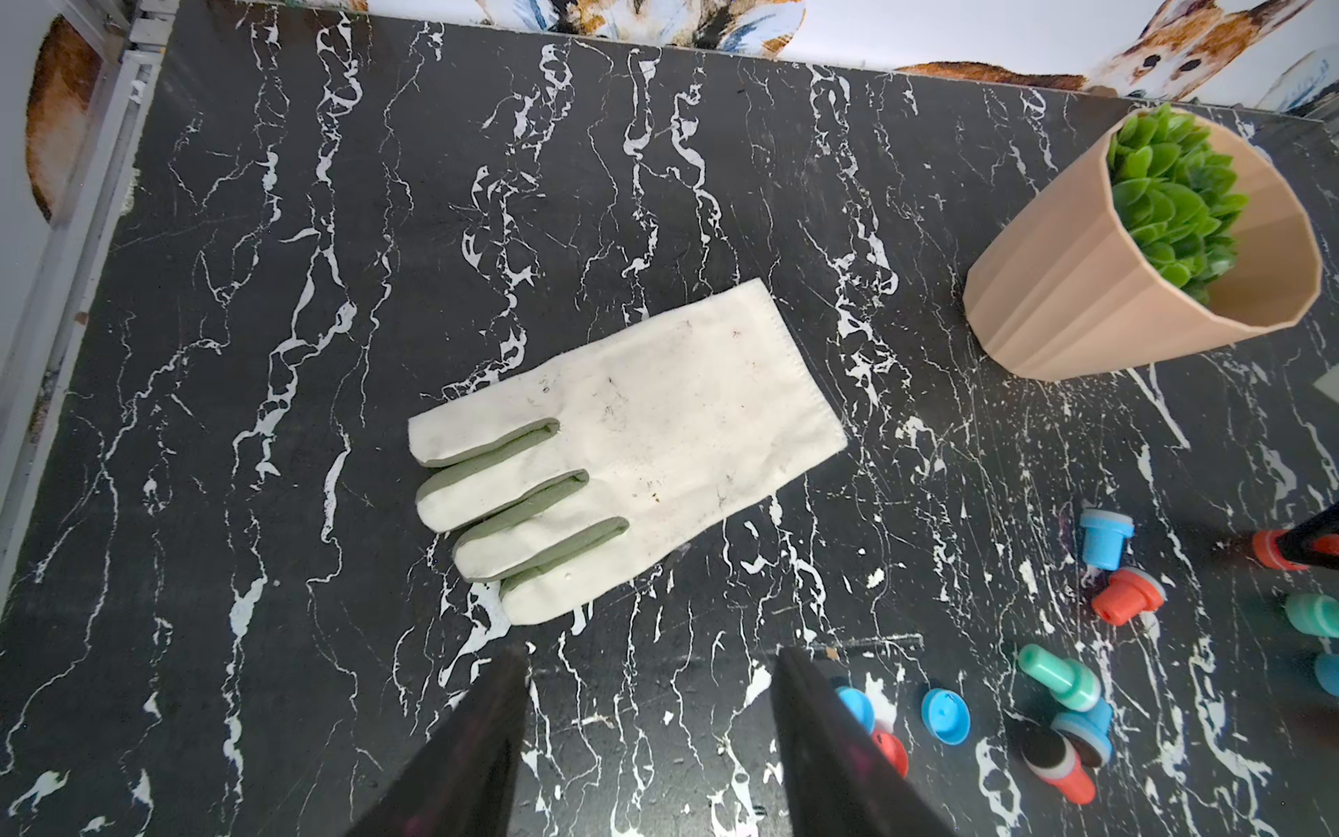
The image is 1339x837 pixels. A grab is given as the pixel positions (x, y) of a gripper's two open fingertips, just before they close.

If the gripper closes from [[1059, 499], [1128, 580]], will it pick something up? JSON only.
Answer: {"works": false, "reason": "blocked"}

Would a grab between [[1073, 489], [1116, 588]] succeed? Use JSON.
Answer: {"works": false, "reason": "blocked"}

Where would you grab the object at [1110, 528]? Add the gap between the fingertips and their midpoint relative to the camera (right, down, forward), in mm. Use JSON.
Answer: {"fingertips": [[1052, 531], [1133, 547]], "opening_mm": 63, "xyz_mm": [304, 85, 324]}

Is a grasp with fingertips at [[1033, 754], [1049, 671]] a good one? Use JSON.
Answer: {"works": false, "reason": "too_narrow"}

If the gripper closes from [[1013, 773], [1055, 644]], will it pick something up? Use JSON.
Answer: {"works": true}

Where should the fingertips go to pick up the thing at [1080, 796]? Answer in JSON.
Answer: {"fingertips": [[1048, 811], [1050, 637]]}

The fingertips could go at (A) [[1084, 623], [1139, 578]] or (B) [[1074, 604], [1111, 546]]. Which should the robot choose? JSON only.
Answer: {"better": "A", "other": "slips"}

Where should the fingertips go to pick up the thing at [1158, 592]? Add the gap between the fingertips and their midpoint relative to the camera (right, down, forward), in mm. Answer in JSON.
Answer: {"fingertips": [[1085, 637], [1131, 556]], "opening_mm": 71, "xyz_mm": [307, 118, 315]}

